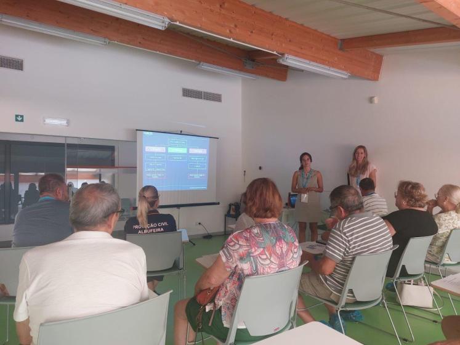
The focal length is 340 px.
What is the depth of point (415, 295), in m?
3.326
